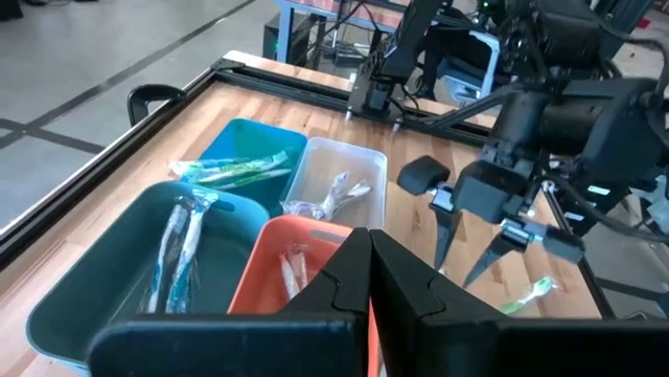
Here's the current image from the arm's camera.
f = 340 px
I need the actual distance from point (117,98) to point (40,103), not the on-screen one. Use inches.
15.4
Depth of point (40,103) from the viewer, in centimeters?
196.9
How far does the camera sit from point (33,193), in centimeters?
146.4
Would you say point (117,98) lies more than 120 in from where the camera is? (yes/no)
No
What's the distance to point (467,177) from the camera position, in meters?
0.296
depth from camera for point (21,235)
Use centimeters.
37.2
